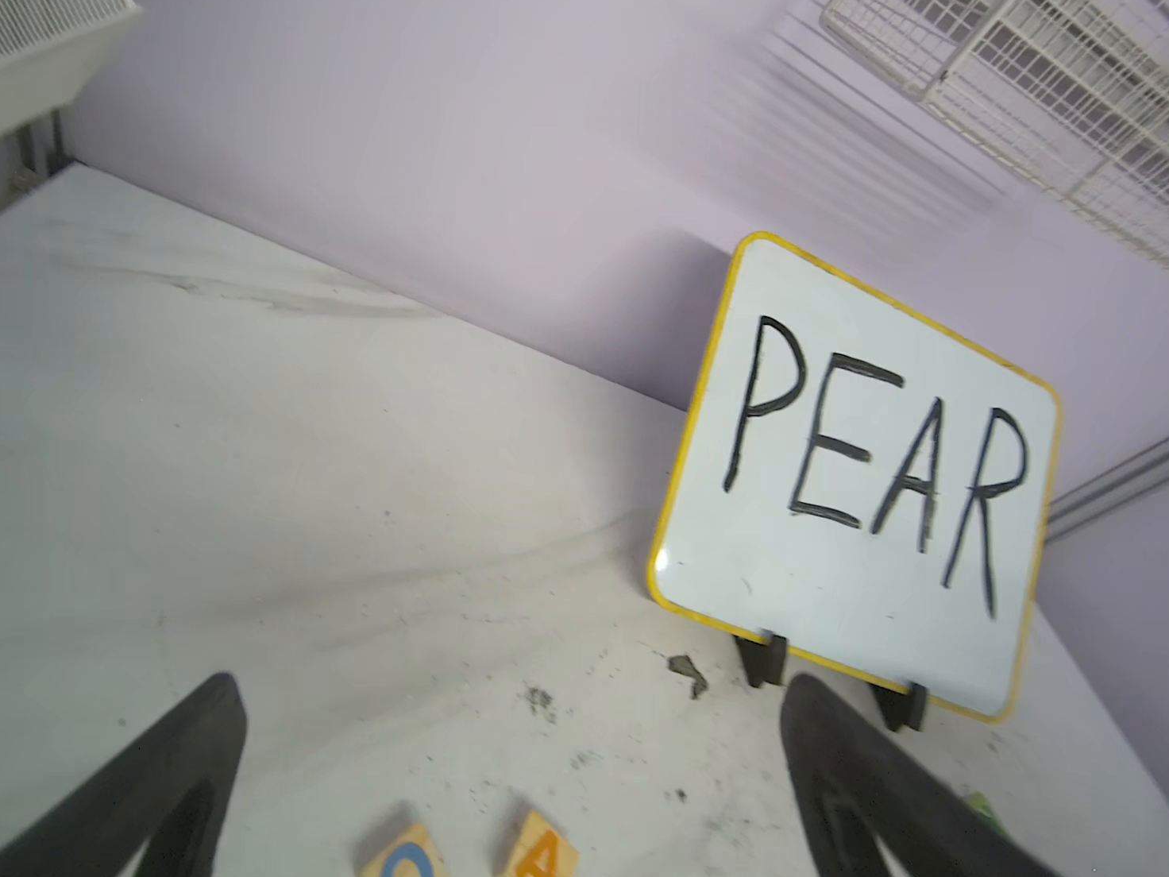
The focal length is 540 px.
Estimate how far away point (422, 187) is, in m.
0.47
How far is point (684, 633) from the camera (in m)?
0.40
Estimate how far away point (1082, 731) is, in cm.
54.6
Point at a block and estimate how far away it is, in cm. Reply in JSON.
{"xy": [407, 850], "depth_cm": 23.3}
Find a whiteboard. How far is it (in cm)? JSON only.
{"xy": [852, 522], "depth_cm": 41.9}
